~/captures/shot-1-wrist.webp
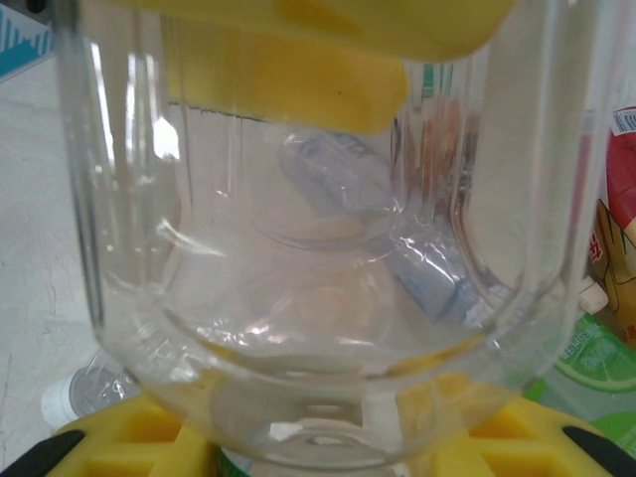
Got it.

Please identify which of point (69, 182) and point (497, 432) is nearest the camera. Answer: point (497, 432)
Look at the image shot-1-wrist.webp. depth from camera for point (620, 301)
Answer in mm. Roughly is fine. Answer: 208
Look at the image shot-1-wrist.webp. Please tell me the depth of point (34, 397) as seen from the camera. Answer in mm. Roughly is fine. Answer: 261
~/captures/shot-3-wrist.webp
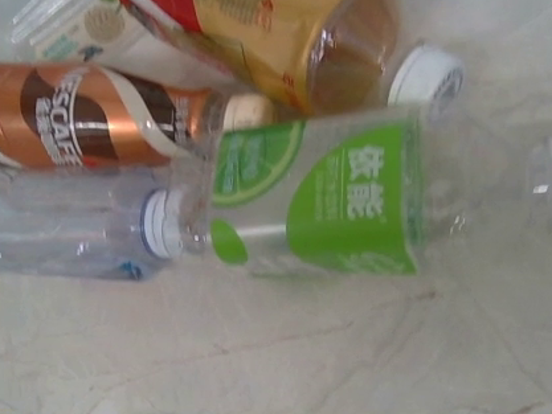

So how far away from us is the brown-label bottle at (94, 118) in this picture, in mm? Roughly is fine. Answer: 249
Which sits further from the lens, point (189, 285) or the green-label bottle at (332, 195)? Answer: point (189, 285)
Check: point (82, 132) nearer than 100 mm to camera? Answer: no
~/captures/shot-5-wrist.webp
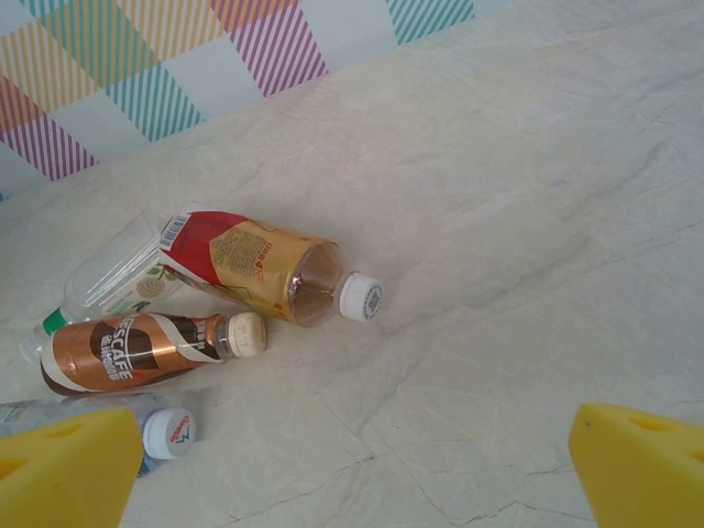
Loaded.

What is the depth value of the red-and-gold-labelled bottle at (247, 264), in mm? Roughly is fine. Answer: 294
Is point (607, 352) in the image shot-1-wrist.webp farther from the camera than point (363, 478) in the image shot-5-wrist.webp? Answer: no
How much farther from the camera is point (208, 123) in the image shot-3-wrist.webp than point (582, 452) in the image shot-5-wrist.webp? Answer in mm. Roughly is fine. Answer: 154
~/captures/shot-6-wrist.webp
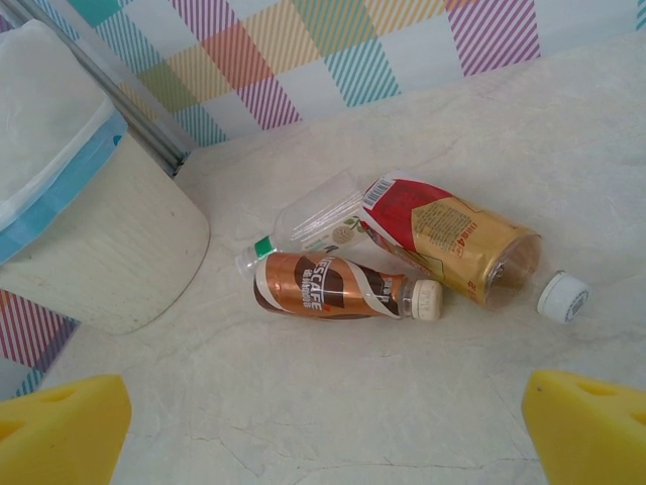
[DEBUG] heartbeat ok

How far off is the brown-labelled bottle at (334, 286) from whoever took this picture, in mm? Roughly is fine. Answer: 329
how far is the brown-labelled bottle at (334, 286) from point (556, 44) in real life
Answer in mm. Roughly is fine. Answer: 385
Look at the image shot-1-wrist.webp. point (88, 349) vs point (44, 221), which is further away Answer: point (44, 221)
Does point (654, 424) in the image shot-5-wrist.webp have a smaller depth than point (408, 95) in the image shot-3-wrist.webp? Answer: yes
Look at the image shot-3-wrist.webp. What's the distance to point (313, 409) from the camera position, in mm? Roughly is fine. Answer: 212
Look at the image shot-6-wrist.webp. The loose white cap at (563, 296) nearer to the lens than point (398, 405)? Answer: yes
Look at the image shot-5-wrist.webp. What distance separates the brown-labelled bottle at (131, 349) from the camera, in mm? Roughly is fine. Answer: 306
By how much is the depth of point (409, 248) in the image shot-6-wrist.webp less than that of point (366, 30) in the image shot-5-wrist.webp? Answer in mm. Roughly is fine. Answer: 170
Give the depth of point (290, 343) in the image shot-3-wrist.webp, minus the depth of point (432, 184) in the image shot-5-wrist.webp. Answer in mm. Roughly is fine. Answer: -134
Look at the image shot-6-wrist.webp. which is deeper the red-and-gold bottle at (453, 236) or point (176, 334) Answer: point (176, 334)
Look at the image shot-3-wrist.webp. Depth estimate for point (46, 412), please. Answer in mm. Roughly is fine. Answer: 259
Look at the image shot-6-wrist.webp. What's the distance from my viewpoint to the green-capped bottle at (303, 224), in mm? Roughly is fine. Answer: 392
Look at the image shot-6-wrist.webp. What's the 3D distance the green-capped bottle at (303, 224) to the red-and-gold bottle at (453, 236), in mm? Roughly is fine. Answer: 156
